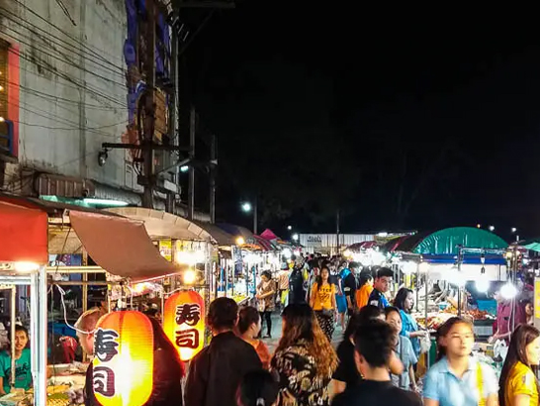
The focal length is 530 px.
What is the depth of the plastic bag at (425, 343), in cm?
922.7
